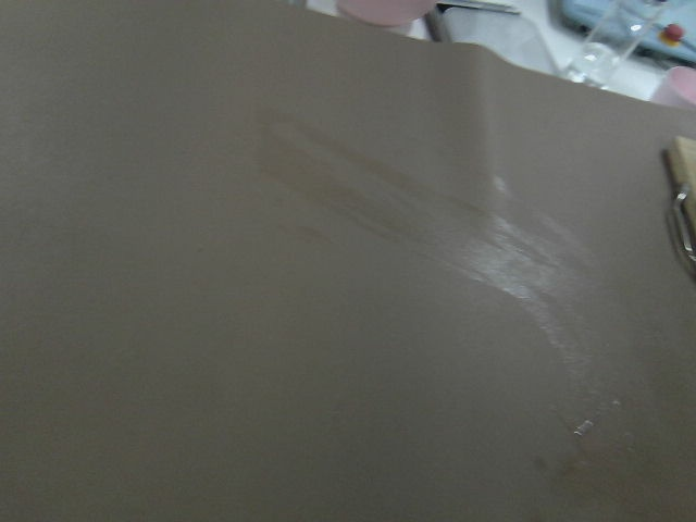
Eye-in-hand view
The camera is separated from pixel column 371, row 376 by 0.35 metres.
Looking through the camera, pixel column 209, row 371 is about 0.33 metres away.
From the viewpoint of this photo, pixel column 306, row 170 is 0.43 metres away.
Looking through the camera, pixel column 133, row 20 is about 0.48 metres away.
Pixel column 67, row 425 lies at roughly 0.29 metres from the camera.
